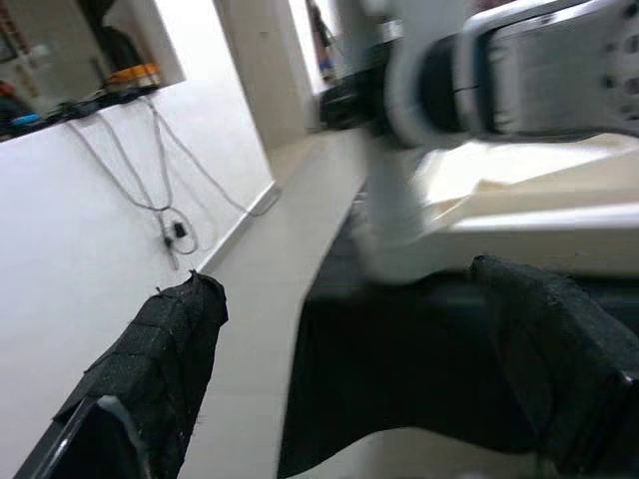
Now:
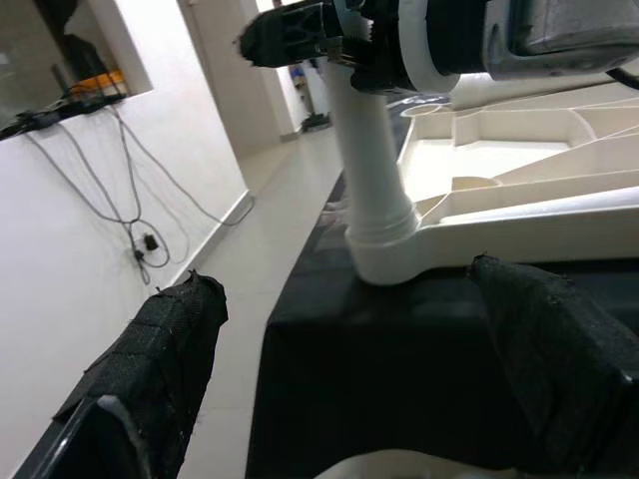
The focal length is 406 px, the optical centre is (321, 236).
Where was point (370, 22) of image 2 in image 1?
moved
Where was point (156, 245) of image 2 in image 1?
[184, 233]
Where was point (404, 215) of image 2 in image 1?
moved
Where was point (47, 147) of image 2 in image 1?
[86, 135]
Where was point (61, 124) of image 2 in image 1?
[99, 113]
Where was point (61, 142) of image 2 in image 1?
[99, 130]
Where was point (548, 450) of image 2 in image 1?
on the gripper
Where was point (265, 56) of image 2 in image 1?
moved
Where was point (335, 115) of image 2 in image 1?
moved
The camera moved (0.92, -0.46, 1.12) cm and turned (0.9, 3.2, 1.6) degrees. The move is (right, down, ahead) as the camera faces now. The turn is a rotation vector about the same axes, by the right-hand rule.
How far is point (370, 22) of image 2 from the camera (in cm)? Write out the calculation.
Match in image 1: it moved, so can't triangulate
Estimated depth: about 17.1 cm
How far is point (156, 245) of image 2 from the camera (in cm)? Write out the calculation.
Match in image 1: (184, 233)
Lens distortion: small
With the camera's turn undone = (184, 233) rotated by (-0.9, -3.2, -1.6) degrees = (158, 244)
Shift in x = 158 - 156 = 2 px, too small to triangulate
Estimated depth: about 148.7 cm
